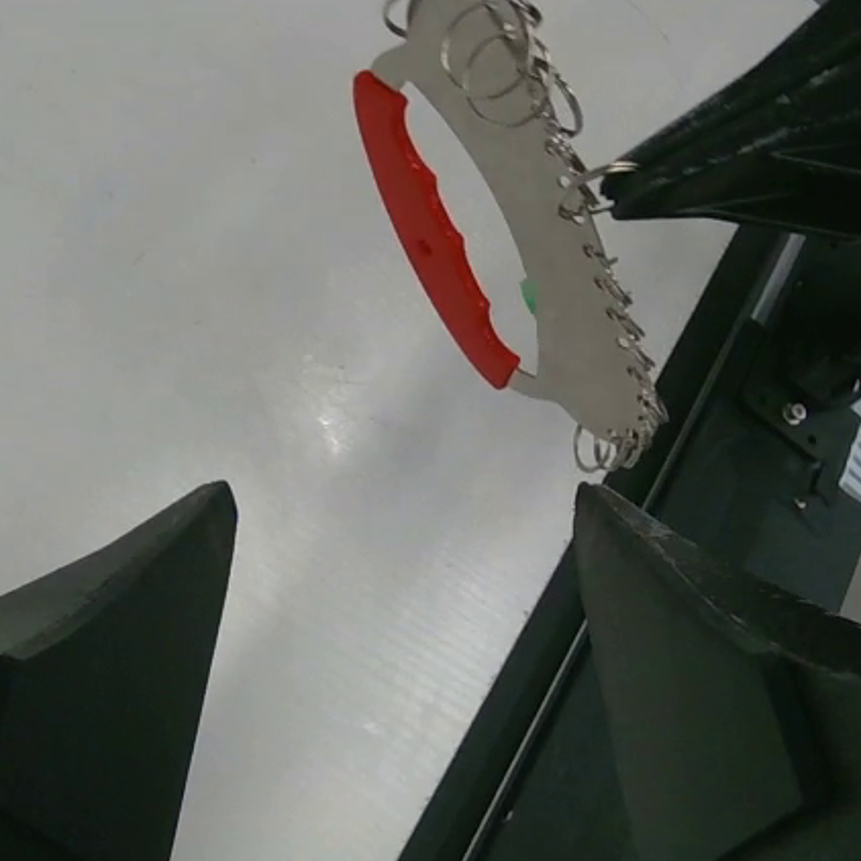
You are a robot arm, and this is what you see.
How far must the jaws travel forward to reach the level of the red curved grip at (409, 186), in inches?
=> 5.0
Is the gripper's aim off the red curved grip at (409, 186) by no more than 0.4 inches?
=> nope
